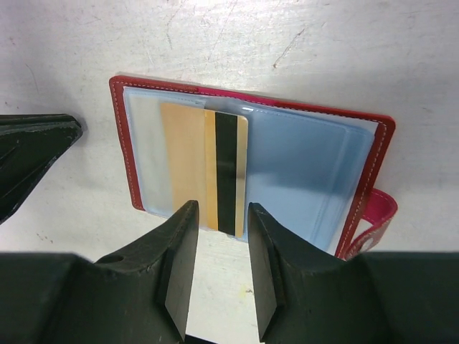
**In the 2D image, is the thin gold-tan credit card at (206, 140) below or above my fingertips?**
Above

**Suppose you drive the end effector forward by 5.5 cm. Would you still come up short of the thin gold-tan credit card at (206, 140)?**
No

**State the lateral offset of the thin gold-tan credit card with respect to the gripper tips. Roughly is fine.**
Left: 1 cm

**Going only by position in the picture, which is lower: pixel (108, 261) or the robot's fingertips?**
Pixel (108, 261)

